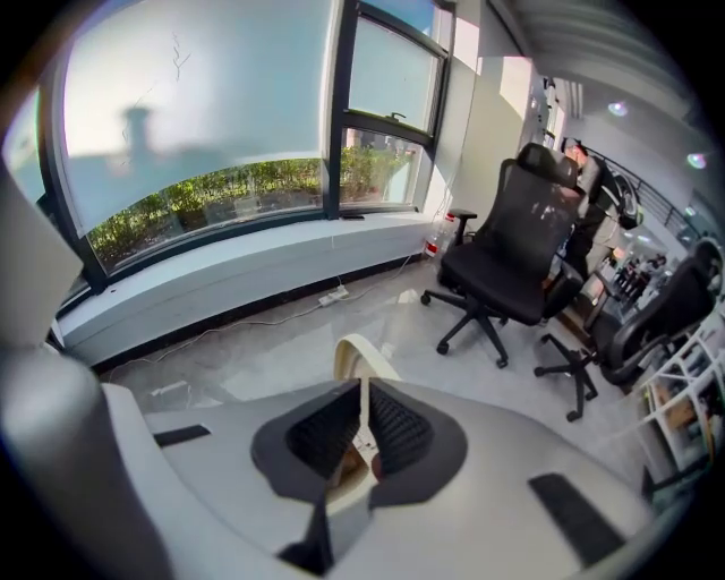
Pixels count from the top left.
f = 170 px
What is the distance between the camera and the black office chair at (509, 252)? [centimetres]

77.0 cm

How far from the point at (341, 313) is the black office chair at (509, 252)? [centimetres]

102.6 cm

distance camera the point at (351, 241)
[centimetres]

100.1 cm

Who's closer to the camera, the point at (441, 327) or the point at (390, 213)?

the point at (441, 327)

Is the distance from the camera to the point at (434, 241) smaller than the distance from the camera to the point at (344, 173)? Write 1 for yes and 0 for no.

0

